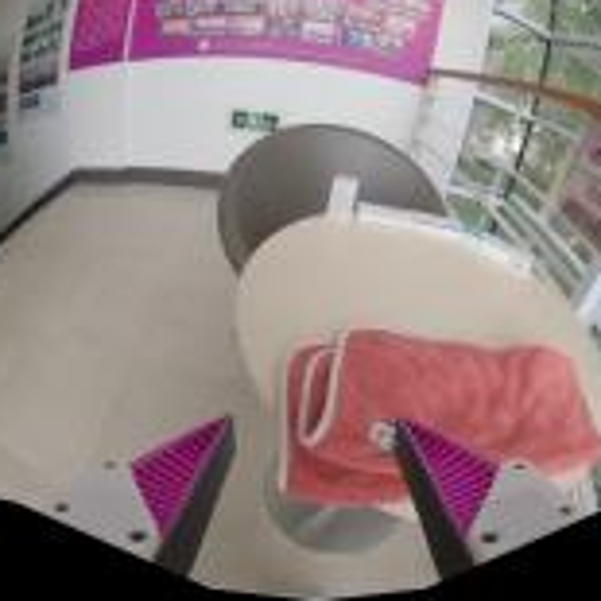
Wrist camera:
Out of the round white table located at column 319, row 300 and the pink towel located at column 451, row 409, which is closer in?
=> the pink towel
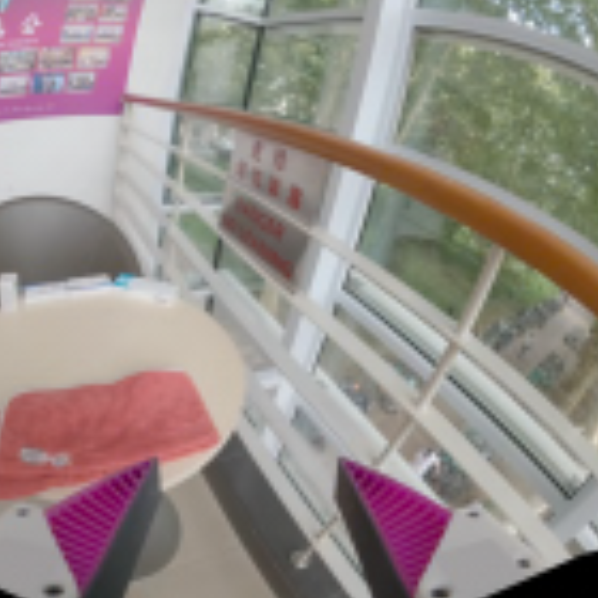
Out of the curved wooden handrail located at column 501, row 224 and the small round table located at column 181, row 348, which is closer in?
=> the curved wooden handrail
